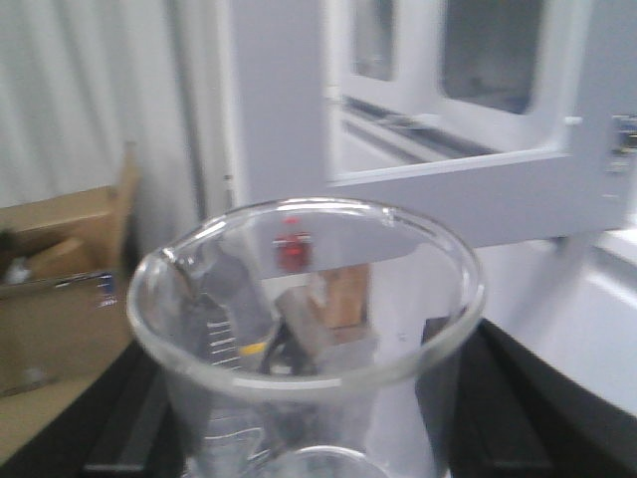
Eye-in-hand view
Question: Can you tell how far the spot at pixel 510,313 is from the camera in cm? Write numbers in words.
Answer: Seventy-two centimetres

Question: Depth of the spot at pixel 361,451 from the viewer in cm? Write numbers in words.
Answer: Eight centimetres

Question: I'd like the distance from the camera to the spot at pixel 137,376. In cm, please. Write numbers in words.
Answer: Eight centimetres

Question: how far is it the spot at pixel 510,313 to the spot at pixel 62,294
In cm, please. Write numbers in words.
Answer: Eighty-eight centimetres

